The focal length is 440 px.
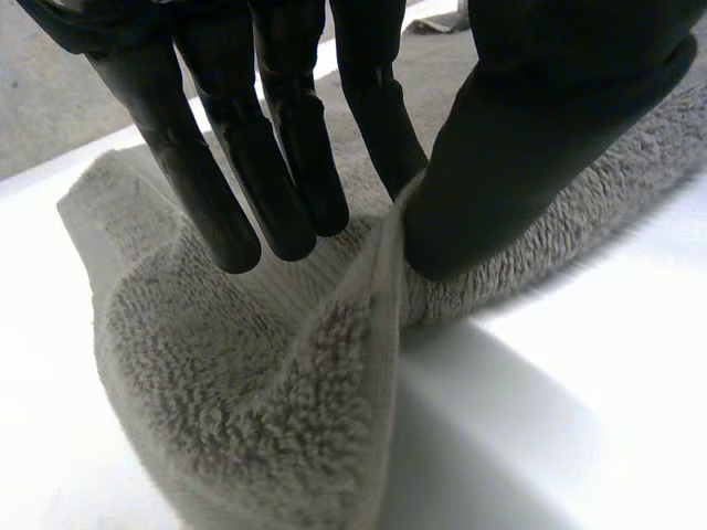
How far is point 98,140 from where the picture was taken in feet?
2.096

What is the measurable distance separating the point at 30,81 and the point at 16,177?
13.1 centimetres

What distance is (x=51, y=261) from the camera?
27.2cm

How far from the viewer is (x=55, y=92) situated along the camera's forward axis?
600mm

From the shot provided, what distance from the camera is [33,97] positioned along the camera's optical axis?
590 millimetres

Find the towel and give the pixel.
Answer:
[254,442]

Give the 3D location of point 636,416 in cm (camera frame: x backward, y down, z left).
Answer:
(-14.3, 4.9, -9.4)

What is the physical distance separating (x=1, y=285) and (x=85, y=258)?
0.199ft

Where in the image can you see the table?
(552, 420)

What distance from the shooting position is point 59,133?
0.619 meters

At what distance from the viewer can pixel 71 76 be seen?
60.3cm

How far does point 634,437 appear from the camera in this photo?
138mm

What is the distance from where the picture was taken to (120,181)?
311 mm

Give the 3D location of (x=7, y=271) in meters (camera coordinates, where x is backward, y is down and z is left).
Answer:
(-0.282, 0.002, 0.228)
